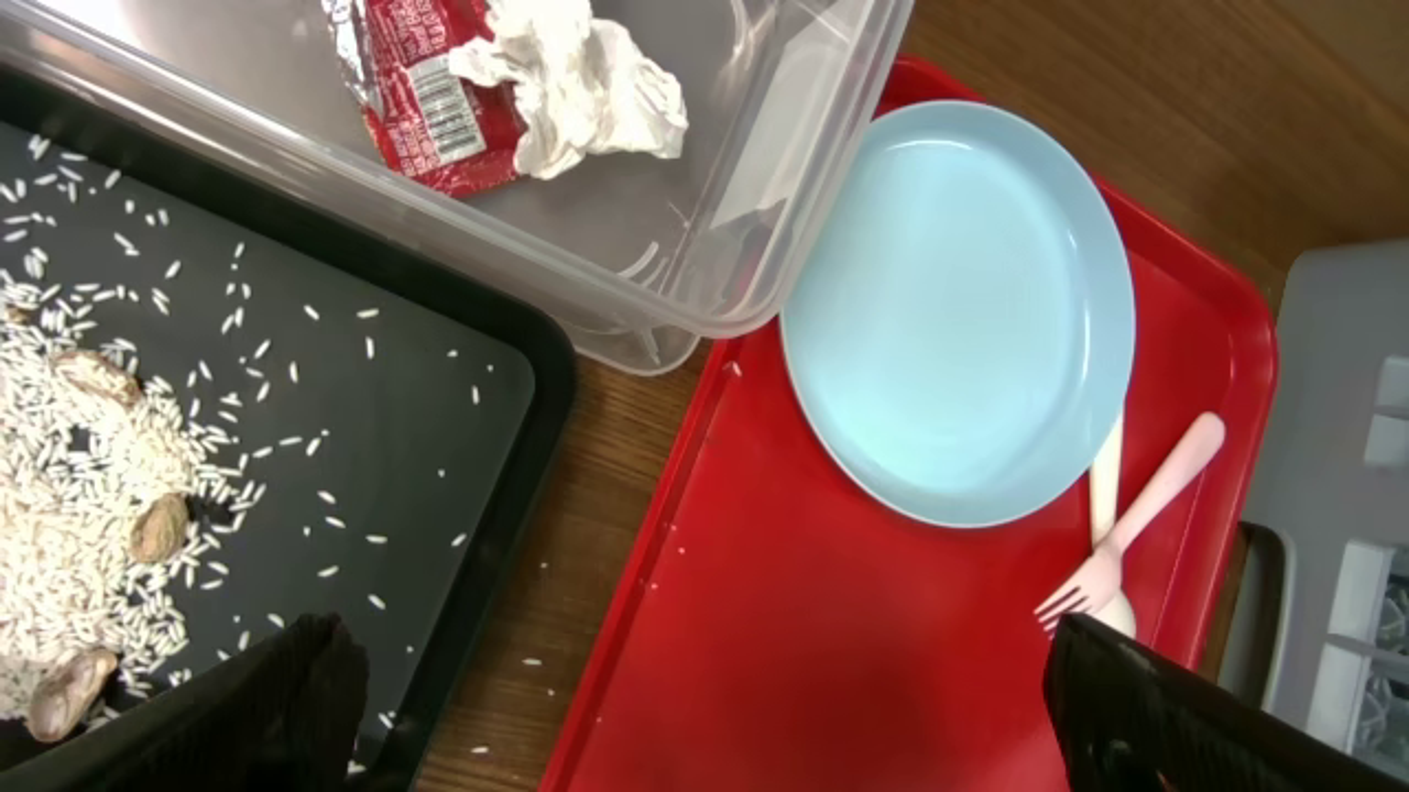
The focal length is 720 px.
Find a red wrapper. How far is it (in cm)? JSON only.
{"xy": [443, 128], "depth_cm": 24.3}
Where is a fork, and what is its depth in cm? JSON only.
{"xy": [1088, 590], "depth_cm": 32.8}
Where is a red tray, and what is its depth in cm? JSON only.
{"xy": [820, 656], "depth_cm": 30.6}
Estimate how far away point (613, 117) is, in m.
0.249
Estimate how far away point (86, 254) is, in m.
0.221
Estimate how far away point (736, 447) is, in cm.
29.3
